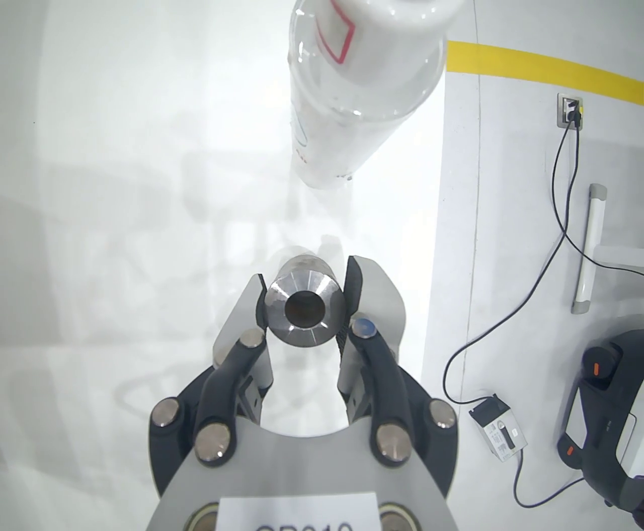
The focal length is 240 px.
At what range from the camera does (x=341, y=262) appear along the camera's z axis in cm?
16.0

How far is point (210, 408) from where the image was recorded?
2.59 inches

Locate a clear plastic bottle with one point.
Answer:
[351,90]

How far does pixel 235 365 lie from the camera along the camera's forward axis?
0.078 meters

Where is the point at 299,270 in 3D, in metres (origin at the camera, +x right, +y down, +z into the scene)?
(-0.005, 0.001, 0.102)

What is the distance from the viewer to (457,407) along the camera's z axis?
2.934 feet

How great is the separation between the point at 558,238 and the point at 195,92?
3.828 ft

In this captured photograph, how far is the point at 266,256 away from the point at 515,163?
3.247 feet

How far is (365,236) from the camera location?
0.516 ft

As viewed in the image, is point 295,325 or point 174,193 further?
point 174,193

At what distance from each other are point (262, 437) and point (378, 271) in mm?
73

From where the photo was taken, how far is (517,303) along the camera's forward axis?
32.87 inches

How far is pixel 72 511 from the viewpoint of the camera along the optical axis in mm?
194

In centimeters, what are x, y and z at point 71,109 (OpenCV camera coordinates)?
(-14.0, -9.5, 13.1)

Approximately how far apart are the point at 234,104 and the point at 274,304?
0.391ft

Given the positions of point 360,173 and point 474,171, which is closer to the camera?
point 360,173

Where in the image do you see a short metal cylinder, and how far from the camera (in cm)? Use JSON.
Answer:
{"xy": [306, 315], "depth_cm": 10.7}

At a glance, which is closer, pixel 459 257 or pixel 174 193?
pixel 174 193

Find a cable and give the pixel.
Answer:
(564, 233)

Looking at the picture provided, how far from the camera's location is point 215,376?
75 mm
